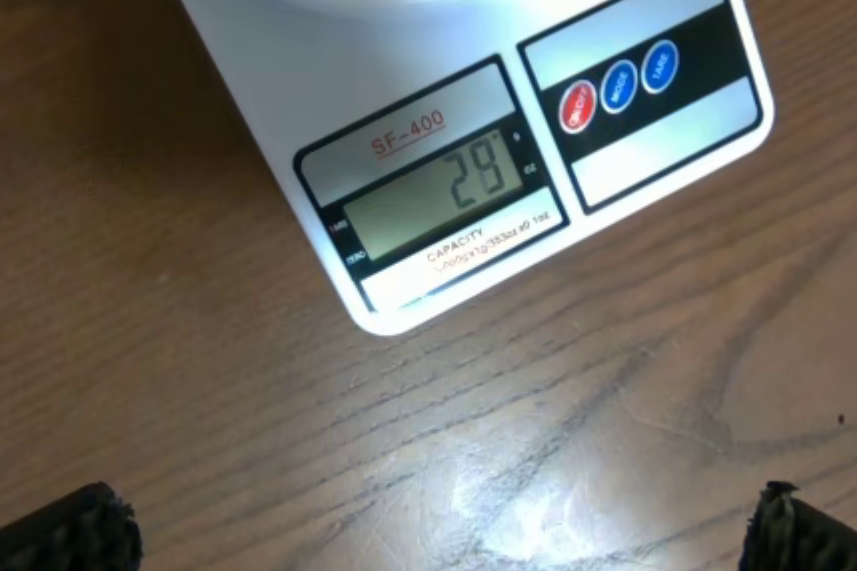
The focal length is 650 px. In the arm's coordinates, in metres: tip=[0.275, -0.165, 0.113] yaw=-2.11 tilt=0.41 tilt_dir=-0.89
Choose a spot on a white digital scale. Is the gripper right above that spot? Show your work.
White digital scale: at (476, 122)
Going straight down, the gripper lands at: (391, 381)
Offset right in the image ≈ 0.023 m
Offset up in the image ≈ 0.080 m
Image right, in the arm's axes = (cos(yaw), sin(yaw)) = (cos(-2.11), sin(-2.11)) = (-0.513, -0.858)
Image up, in the arm's axes = (-sin(yaw), cos(yaw)) = (0.858, -0.513)
Move = offset right * image right + offset up * image up = 0.023 * (-0.513, -0.858) + 0.080 * (0.858, -0.513) = (0.057, -0.061) m
Target = tip + move = (0.275, -0.165) + (0.057, -0.061) = (0.332, -0.226) m
Length of the move = sqrt(0.057^2 + (-0.061)^2) = 0.083 m
Lined up (within 0.02 m)? 0.083 >= 0.02, so no
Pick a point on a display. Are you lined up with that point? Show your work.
Display: at (446, 190)
Going straight down, the gripper lands at: (391, 381)
Offset right in the image ≈ 0.015 m
Offset up in the image ≈ 0.061 m
Image right, in the arm's axes = (cos(yaw), sin(yaw)) = (cos(-2.11), sin(-2.11)) = (-0.513, -0.858)
Image up, in the arm's axes = (-sin(yaw), cos(yaw)) = (0.858, -0.513)
Move = offset right * image right + offset up * image up = 0.015 * (-0.513, -0.858) + 0.061 * (0.858, -0.513) = (0.045, -0.044) m
Target = tip + move = (0.275, -0.165) + (0.045, -0.044) = (0.320, -0.209) m
Length of the move = sqrt(0.045^2 + (-0.044)^2) = 0.063 m
Lined up (within 0.02 m)? 0.063 >= 0.02, so no
